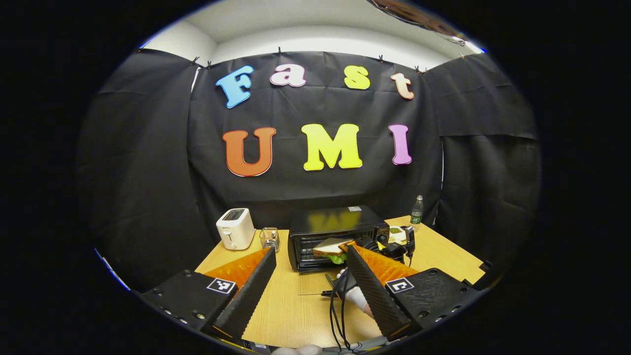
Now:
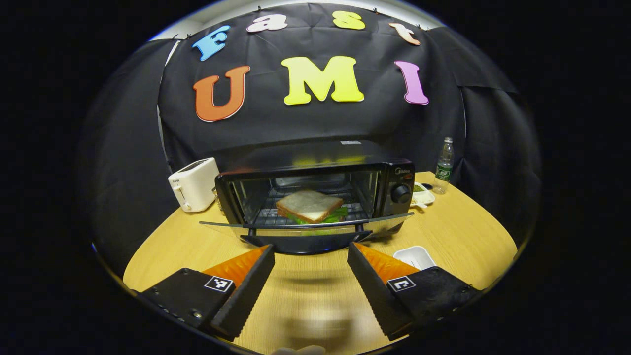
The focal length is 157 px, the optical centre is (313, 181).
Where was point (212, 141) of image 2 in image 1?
[242, 192]
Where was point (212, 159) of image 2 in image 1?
[247, 210]
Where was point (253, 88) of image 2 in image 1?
[278, 150]
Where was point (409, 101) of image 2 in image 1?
[396, 163]
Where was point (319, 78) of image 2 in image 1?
[330, 147]
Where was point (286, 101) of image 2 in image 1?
[305, 167]
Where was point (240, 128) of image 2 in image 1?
[268, 185]
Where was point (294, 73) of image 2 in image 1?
[311, 141]
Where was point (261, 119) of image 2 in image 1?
[285, 179]
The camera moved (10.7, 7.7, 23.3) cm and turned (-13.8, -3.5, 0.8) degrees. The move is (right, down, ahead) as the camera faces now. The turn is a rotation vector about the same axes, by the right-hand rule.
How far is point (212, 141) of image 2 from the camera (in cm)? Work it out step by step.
Match in image 1: (242, 192)
Lens distortion: too large to triangulate
Depth: about 55.8 cm
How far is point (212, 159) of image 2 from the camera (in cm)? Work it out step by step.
Match in image 1: (247, 210)
Lens distortion: too large to triangulate
Depth: about 50.0 cm
